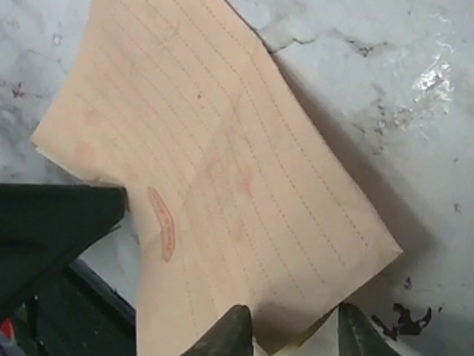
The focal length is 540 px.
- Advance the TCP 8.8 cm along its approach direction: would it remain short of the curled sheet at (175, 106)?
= No
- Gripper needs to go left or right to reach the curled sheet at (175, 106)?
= left
